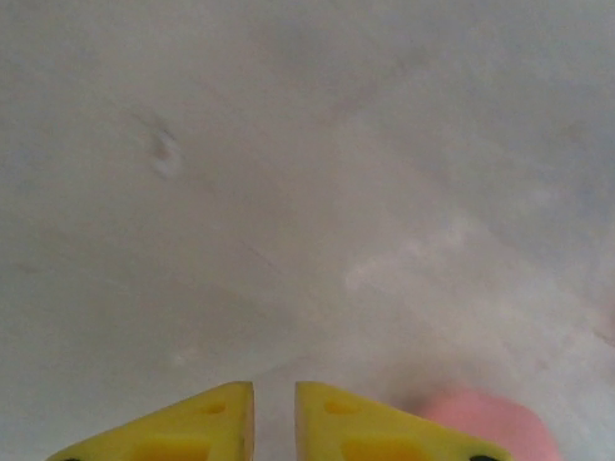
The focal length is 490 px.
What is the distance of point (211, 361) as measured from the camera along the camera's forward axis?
111mm

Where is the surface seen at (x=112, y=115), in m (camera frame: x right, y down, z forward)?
(-0.038, -0.022, 0.093)

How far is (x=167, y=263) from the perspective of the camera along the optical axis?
103 millimetres

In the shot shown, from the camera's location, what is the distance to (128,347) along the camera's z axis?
0.107 meters

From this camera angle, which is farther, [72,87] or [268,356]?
[268,356]

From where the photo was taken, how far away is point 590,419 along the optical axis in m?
0.132

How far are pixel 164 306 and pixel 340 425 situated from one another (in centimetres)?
5.0

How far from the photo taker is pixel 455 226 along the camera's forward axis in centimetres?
11.0

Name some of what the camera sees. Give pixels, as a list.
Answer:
- pig (491, 434)

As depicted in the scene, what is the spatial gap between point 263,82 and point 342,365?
0.066 meters

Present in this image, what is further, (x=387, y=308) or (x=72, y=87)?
(x=387, y=308)

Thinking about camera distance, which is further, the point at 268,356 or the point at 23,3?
the point at 268,356

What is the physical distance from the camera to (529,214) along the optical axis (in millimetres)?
112

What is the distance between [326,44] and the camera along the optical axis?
96 mm

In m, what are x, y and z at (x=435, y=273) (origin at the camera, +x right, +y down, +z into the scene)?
(0.028, 0.010, 0.113)

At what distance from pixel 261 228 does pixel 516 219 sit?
0.186 ft

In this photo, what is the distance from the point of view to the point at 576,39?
103mm
